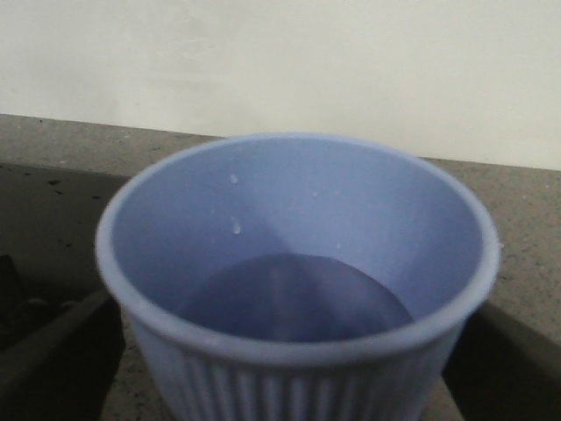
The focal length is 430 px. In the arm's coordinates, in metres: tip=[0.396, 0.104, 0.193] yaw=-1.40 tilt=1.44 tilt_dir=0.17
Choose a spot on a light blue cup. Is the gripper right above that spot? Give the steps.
Light blue cup: at (226, 202)
Where the gripper would land: (287, 332)
Offset right in the image ≈ -0.016 m
Offset up in the image ≈ 0.018 m
Image right, in the arm's axes = (cos(yaw), sin(yaw)) = (cos(-1.40), sin(-1.40)) = (0.170, -0.985)
Image up, in the arm's axes = (-sin(yaw), cos(yaw)) = (0.985, 0.170)
Move = offset right × image right + offset up × image up = -0.016 × (0.170, -0.985) + 0.018 × (0.985, 0.170) = (0.015, 0.019) m
Goal = tip + move = (0.396, 0.104) + (0.015, 0.019) = (0.411, 0.123) m
Length of the move = √(0.015² + 0.019²) = 0.024 m
Lined up (within 0.02 m)? 0.024 ≥ 0.02, so no
